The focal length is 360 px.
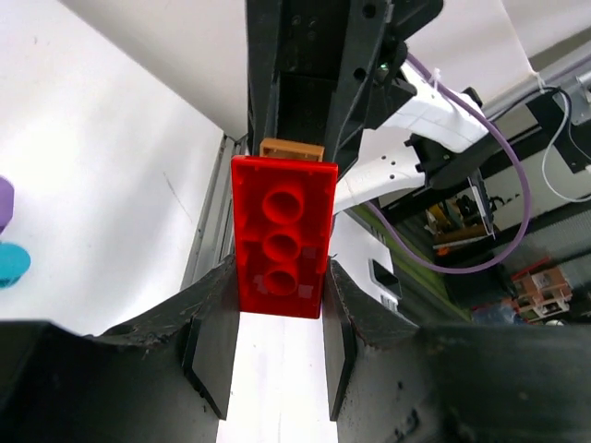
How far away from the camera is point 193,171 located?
2.199ft

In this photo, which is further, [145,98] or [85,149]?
[145,98]

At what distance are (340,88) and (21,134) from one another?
455mm

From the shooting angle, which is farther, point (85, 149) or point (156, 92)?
point (156, 92)

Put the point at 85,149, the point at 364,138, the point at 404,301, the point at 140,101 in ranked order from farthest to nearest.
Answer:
the point at 404,301 > the point at 364,138 > the point at 140,101 > the point at 85,149

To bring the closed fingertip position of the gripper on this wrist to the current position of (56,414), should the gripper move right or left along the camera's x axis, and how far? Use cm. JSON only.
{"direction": "left", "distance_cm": 2.0}

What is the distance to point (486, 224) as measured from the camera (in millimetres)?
825

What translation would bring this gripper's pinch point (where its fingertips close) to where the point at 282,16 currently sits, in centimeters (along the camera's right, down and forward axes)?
(-0.2, -13.5, 5.4)

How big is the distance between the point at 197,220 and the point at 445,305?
3906 millimetres

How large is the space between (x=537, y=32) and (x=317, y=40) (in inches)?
26.86

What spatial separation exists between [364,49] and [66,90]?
1.715 feet

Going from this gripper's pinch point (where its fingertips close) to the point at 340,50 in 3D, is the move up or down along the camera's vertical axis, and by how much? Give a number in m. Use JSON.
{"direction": "up", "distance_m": 0.123}

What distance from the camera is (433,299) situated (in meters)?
3.764

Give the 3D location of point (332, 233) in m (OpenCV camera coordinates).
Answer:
(0.096, 0.023, 0.940)

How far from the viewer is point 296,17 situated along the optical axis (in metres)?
0.213

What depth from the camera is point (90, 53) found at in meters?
0.607

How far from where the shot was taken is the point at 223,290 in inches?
4.20

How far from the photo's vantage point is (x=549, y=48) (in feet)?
2.315

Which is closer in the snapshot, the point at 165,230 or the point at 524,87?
the point at 165,230

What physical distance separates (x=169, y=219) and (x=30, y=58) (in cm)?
30.0

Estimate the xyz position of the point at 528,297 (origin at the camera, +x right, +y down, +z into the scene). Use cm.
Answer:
(279.4, 87.3, 430.5)

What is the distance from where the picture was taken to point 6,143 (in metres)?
0.440

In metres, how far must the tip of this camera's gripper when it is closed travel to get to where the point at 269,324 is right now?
0.507

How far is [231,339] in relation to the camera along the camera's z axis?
0.393 ft

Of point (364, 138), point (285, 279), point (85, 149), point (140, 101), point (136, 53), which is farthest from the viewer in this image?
point (364, 138)

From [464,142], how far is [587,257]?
4947mm

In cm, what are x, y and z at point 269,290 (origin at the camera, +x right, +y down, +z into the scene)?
(-1.0, 2.4, 13.2)
